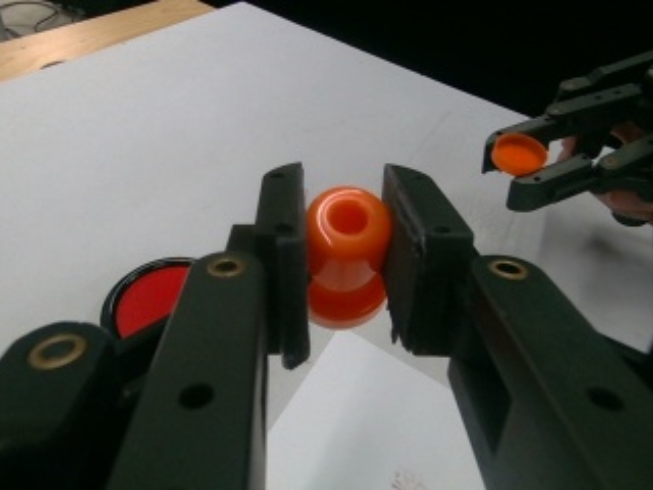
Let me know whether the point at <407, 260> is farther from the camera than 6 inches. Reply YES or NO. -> NO
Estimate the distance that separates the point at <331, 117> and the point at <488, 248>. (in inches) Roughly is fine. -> 7 inches
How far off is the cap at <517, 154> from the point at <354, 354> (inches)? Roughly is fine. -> 5 inches
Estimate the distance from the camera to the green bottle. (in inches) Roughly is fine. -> Green bottle not found
